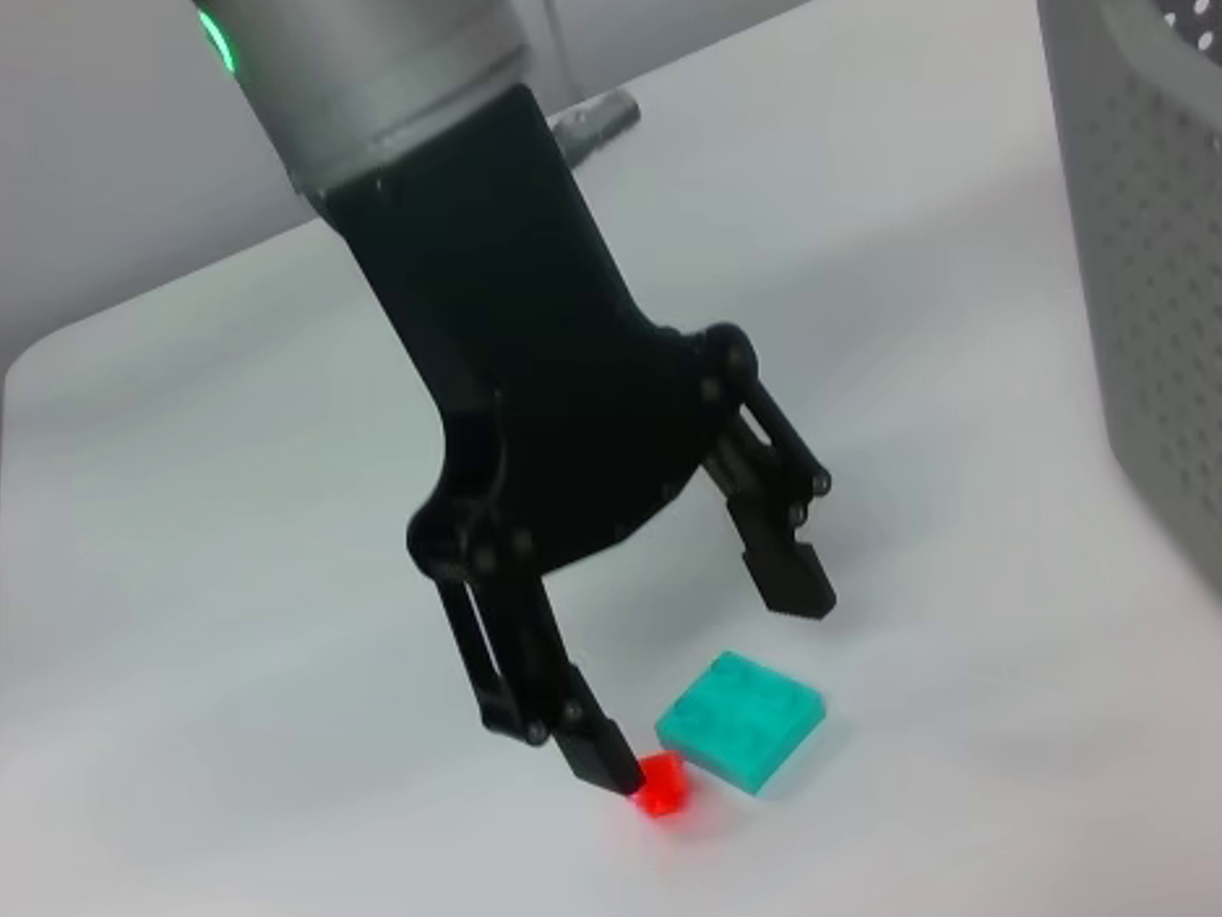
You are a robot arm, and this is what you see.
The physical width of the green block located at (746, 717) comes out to 1.2in.
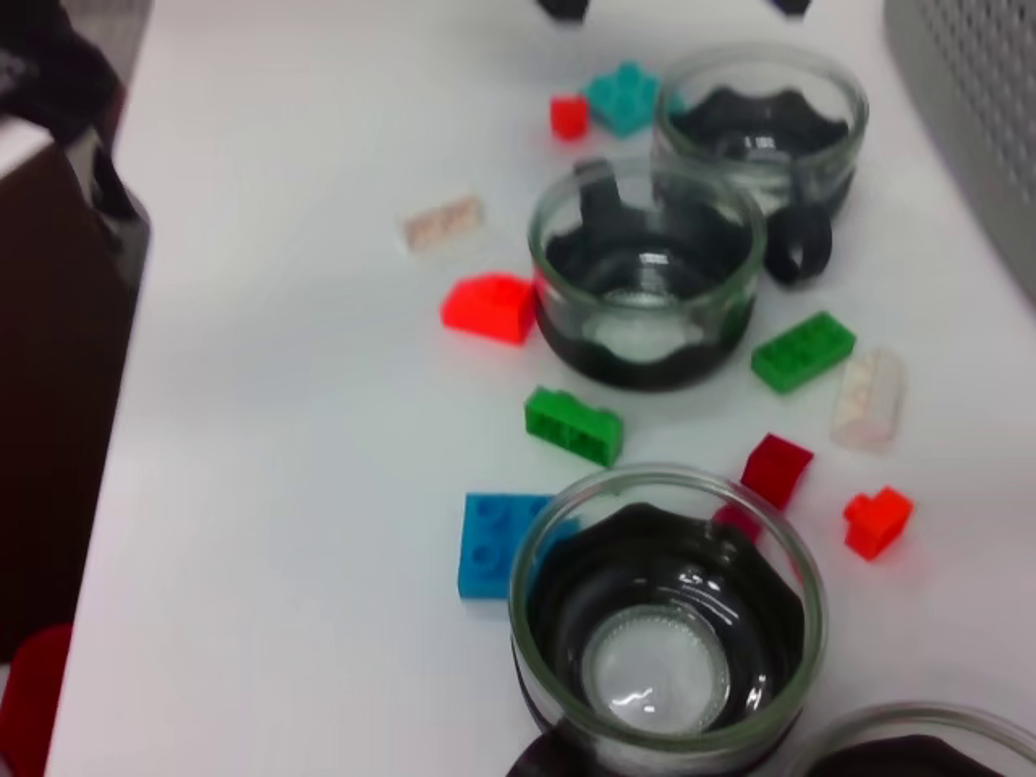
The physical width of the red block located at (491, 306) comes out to 1.2in.
